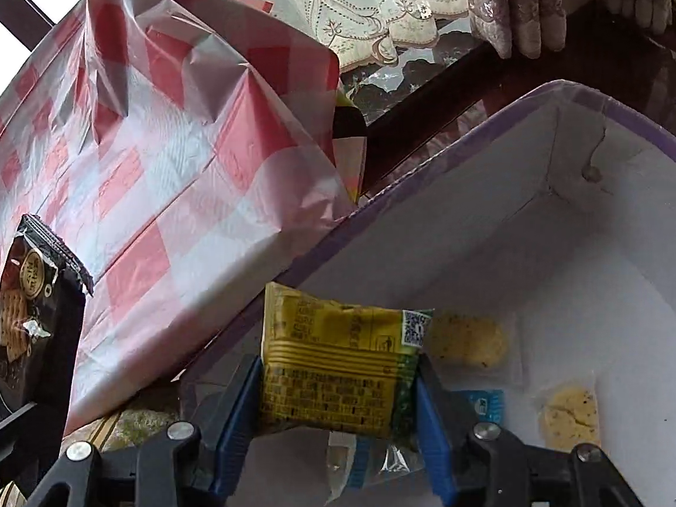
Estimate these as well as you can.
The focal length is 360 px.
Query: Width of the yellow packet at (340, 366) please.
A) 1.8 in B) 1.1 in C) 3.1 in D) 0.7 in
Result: A
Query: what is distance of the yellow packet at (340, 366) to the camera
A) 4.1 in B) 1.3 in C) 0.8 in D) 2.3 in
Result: A
